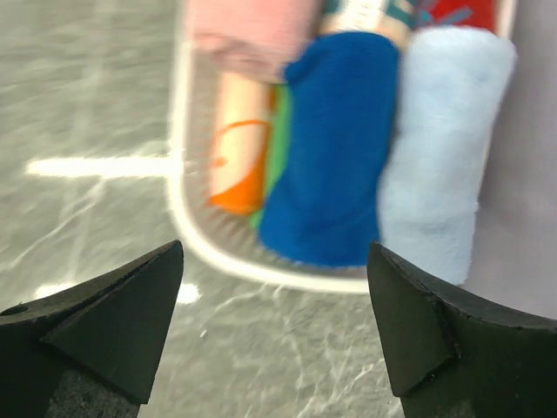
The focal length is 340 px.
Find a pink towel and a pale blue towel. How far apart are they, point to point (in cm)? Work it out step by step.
Pink towel: at (252, 35), depth ≈ 20.6 cm
Pale blue towel: at (444, 148), depth ≈ 22.8 cm
Difference across the image ≈ 14.2 cm
Depth difference = 22.8 − 20.6 = 2.2 cm
Distance = √(difference across the image² + depth difference²) = √(14.2² + 2.2²) = 14.4 cm
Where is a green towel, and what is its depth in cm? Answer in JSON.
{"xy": [278, 131], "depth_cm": 29.0}
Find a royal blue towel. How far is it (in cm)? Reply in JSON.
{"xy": [335, 148], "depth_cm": 23.2}
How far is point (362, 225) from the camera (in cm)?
23.6
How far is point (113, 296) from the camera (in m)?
0.09
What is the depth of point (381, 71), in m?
0.23
